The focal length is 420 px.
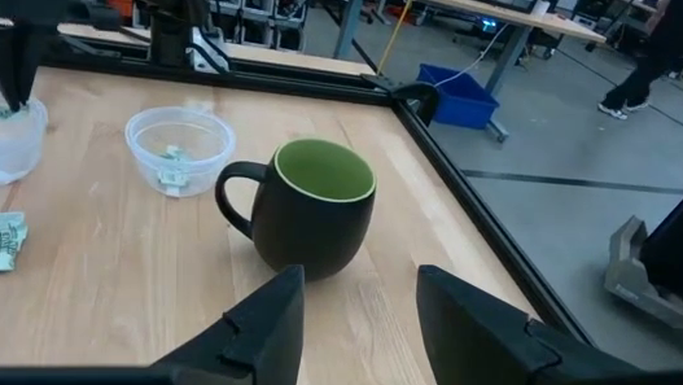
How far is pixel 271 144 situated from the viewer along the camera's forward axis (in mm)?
536

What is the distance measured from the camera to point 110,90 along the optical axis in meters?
0.533

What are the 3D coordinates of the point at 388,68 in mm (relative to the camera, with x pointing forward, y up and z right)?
(3136, 909, 336)

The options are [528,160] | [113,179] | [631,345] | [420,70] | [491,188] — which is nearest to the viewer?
[113,179]

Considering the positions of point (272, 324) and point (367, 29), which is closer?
point (272, 324)

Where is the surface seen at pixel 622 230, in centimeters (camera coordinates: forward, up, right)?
(194.9, -17.2, 126.8)

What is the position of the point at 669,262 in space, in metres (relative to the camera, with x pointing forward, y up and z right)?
(1.713, -0.280, 1.298)

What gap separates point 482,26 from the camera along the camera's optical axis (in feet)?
14.476

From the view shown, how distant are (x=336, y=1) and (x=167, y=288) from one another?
3637 millimetres

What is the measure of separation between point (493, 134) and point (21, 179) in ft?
9.310

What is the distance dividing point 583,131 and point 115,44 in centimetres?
357.2

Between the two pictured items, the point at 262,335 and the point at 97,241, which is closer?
the point at 262,335

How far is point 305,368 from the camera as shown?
0.308 m

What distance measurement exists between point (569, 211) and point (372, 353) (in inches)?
91.27

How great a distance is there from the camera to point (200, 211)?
1.331 ft

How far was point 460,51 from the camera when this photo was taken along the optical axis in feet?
13.075

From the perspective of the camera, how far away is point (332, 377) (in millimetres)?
309

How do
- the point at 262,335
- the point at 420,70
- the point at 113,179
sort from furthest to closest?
the point at 420,70 > the point at 113,179 > the point at 262,335

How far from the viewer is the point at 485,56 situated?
389.5 cm

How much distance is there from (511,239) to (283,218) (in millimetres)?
294

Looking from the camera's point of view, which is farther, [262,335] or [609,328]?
[609,328]

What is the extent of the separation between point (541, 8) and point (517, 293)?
2569mm

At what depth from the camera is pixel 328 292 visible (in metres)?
0.372
